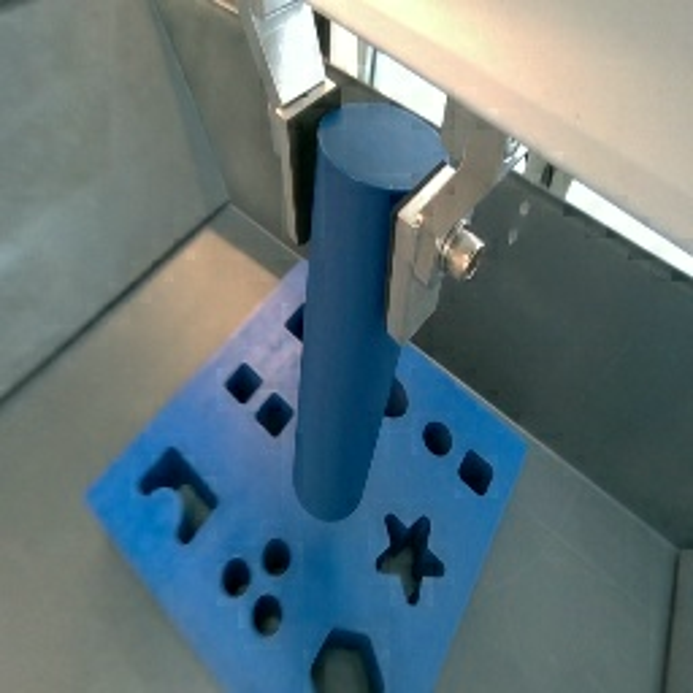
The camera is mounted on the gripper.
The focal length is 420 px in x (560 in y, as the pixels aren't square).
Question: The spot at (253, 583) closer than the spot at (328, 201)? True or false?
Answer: False

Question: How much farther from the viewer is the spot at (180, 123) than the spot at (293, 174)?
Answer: Around 0.326 m

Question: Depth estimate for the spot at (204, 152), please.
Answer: Around 0.480 m

